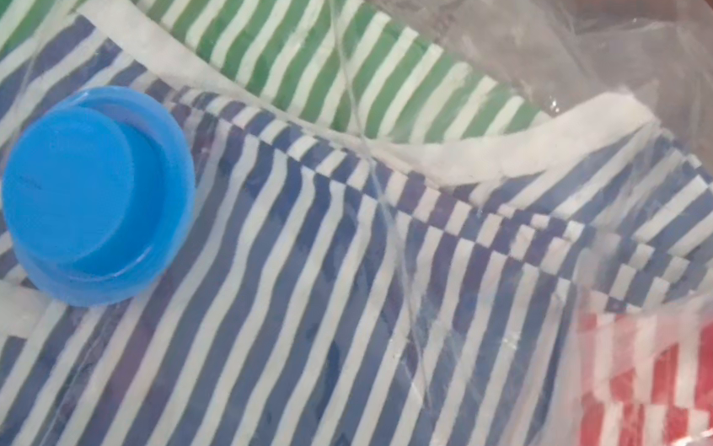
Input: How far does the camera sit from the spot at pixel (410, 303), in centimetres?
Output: Depth: 14.8 cm.
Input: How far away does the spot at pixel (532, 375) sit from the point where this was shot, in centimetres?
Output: The camera is 13.4 cm from the spot at pixel (532, 375).
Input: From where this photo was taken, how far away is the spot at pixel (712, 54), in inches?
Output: Depth: 6.8 in.
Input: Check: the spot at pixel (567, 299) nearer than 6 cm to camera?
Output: No.
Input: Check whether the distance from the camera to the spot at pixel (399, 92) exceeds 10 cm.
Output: Yes.
